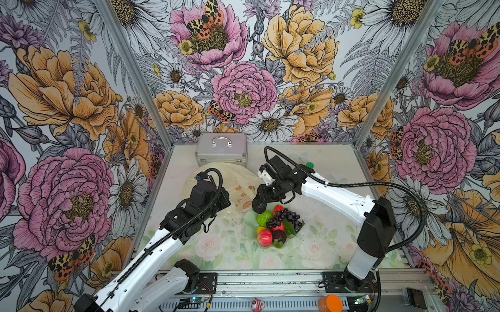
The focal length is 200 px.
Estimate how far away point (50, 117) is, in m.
0.55
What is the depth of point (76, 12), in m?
0.63
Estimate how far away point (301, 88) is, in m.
1.02
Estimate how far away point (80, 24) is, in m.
0.65
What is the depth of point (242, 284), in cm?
76.4
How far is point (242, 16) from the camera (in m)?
0.78
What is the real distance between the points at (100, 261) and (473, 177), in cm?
129.3
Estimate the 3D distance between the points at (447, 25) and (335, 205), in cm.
77.9
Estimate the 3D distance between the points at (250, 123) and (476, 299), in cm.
111.2
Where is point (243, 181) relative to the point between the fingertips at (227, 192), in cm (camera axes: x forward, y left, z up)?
12.9, -5.7, 3.3
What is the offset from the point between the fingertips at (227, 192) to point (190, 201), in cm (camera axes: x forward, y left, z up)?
-21.4, 7.2, 1.0
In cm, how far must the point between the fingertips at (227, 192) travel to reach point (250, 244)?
26.3
